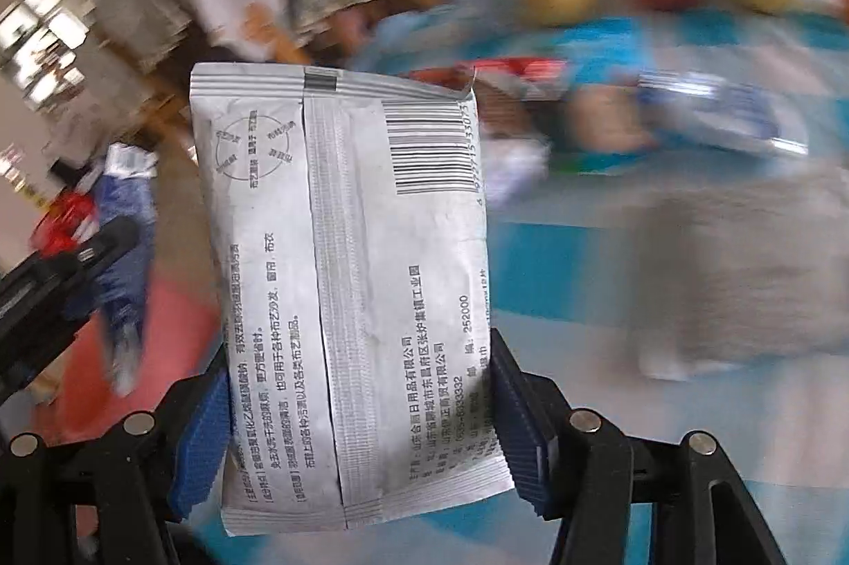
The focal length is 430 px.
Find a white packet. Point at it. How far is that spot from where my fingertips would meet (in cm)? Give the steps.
Where the fingertips would meet: pixel (372, 346), depth ~ 12.9 cm
White packet: pixel (343, 186), depth ~ 10.6 cm
Ahead = object depth - fingertip depth = 10.6 - 12.9 = -2.3 cm
Right of the fingertips ~ -0.7 cm
Down from the fingertips ~ -4.7 cm
Straight-line distance = sqrt(ahead**2 + right**2 + down**2) = sqrt((-2.3)**2 + (-0.7)**2 + (-4.7)**2) = 5.3 cm
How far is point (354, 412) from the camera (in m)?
0.097
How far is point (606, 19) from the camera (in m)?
0.303
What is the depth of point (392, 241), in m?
0.106
